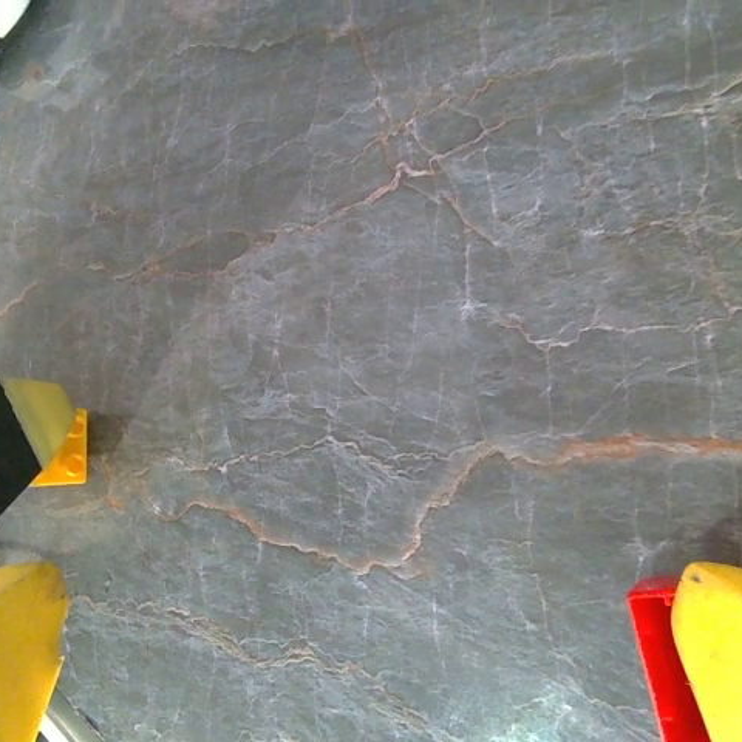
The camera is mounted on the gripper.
Q1. From fingertips to the red lego near (x=653, y=657), what's the distance?
A1. 0.068 meters

